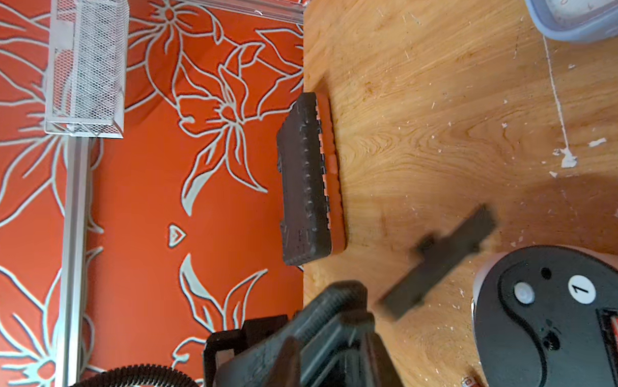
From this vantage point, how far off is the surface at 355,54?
519 mm.
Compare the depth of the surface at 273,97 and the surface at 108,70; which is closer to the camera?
The surface at 108,70.
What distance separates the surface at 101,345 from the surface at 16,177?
314 mm.
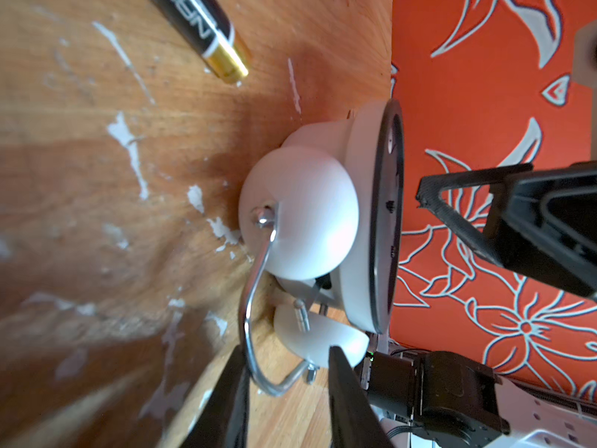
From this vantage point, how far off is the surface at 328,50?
183 mm.
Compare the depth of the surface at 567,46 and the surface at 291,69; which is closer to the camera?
The surface at 291,69.
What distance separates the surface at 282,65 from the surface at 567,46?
538 mm.
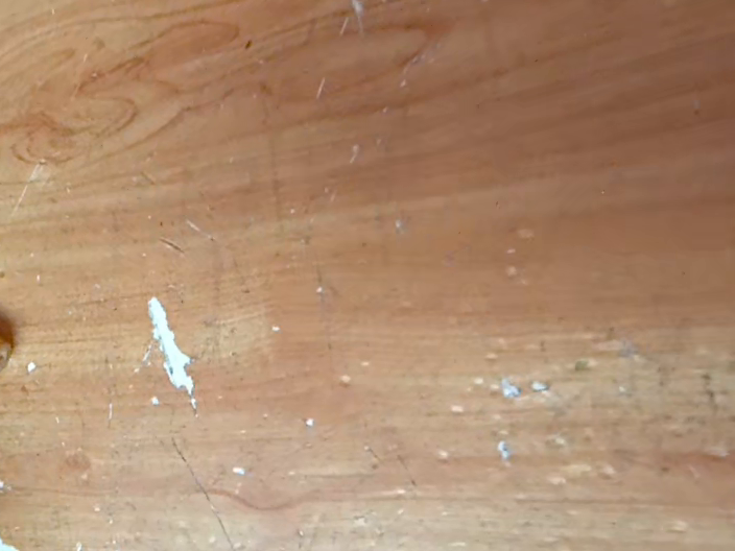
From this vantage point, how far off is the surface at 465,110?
197 mm.
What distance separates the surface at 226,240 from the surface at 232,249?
3 mm.
